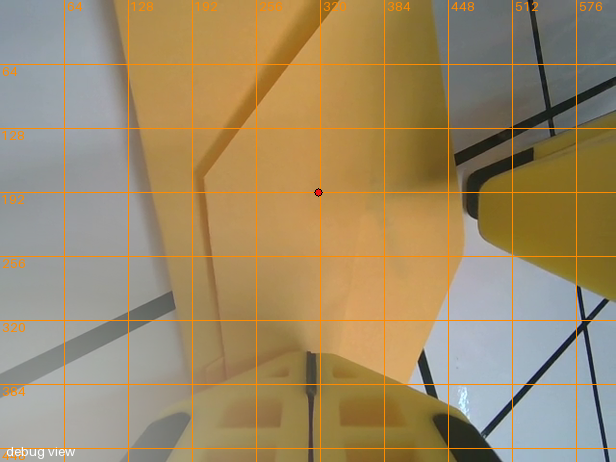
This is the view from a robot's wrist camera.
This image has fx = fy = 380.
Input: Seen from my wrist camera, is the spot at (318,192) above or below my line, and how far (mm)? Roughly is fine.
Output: 39 mm up
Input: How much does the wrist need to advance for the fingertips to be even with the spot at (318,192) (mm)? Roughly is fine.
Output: 21 mm
